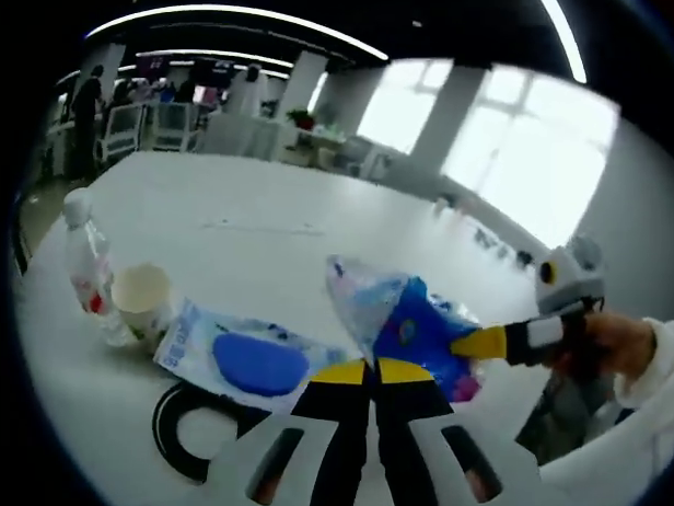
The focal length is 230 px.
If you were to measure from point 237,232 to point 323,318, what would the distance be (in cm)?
25.2

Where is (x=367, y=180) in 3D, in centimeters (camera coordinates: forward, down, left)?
(301.6, -98.5, -39.1)

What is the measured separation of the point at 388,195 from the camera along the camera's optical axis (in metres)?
1.134

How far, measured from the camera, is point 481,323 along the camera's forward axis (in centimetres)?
44.9

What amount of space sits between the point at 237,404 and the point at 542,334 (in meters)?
0.264

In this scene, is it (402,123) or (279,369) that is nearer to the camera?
(279,369)

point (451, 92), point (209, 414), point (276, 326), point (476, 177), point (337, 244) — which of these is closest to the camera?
point (209, 414)

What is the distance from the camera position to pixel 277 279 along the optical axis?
37.3 centimetres

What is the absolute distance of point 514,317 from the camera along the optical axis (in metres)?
0.526

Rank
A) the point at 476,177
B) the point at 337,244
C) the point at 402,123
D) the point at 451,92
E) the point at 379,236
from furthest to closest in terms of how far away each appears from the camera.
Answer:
the point at 402,123 → the point at 451,92 → the point at 476,177 → the point at 379,236 → the point at 337,244

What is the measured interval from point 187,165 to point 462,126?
2.928 meters

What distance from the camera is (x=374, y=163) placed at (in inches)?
115.25

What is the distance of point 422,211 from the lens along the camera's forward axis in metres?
1.120

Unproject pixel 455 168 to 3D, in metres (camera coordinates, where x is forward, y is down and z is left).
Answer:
(2.415, -1.047, -1.407)

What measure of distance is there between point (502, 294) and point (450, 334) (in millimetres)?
671

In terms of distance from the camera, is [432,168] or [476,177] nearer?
[476,177]

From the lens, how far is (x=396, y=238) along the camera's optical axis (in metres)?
0.694

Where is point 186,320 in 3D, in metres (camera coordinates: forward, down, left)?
(0.212, 0.072, 0.171)

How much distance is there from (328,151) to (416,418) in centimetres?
333.9

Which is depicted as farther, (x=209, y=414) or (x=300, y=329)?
(x=300, y=329)

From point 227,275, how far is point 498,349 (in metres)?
0.364

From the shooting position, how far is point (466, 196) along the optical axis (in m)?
2.289

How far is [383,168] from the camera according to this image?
2881 millimetres
